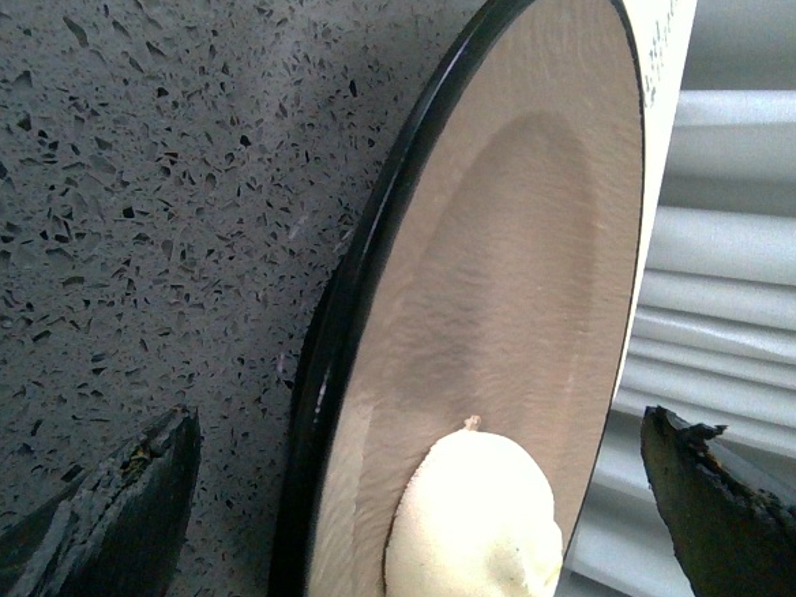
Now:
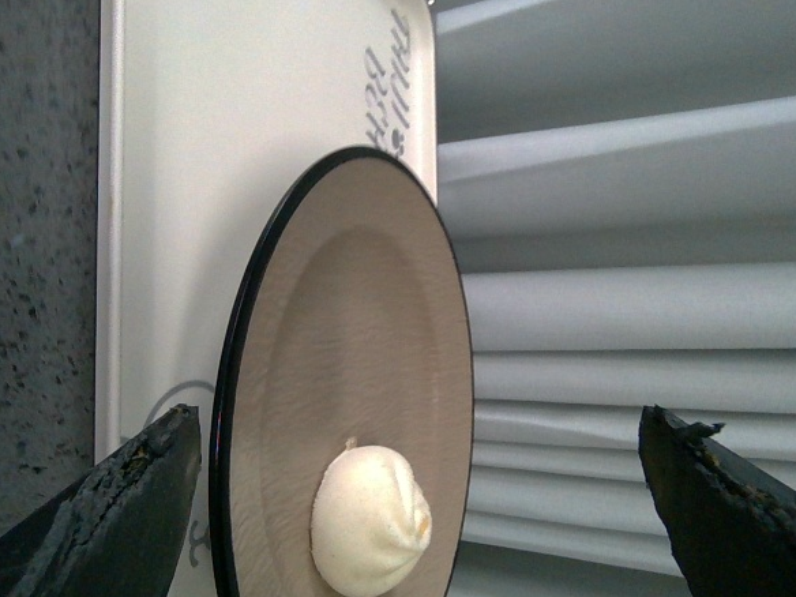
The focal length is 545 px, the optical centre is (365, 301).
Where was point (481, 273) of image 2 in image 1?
[682, 207]
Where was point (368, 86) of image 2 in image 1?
[651, 50]
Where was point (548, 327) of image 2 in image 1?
[740, 260]
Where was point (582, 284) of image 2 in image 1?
[779, 230]
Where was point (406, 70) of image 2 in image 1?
[669, 28]
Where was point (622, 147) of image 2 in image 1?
out of view
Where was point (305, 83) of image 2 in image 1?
hidden
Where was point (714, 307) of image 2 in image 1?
out of view
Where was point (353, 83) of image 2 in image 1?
[645, 50]
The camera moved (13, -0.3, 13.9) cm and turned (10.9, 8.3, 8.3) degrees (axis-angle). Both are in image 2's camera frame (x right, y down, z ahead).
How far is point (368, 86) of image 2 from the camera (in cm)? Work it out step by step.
Same point in image 1: (651, 50)
Lens distortion: small
Corrected for the turn = (651, 50) rotated by (-10.9, -8.3, -8.3) degrees = (515, 149)
Parallax in x = 515 − 368 = 147 px
Pixels from centre = 515 − 365 = 150 px
Depth = (focal length × move right − pixels from centre × move ahead) / parallax = (545 × 13 − 150 × 13.9) / 147 = (7085 − 2085) / 147 = 5000 / 147 = 34.0 cm
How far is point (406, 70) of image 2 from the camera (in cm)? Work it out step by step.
Same point in image 1: (669, 28)
Lens distortion: small
Corrected for the turn = (669, 28) rotated by (-10.9, -8.3, -8.3) degrees = (526, 130)
Parallax in x = 526 − 406 = 120 px
Pixels from centre = 526 − 365 = 161 px
Depth = (focal length × move right − pixels from centre × move ahead) / parallax = (545 × 13 − 161 × 13.9) / 120 = (7085 − 2237.9) / 120 = 4847.1 / 120 = 40.4 cm
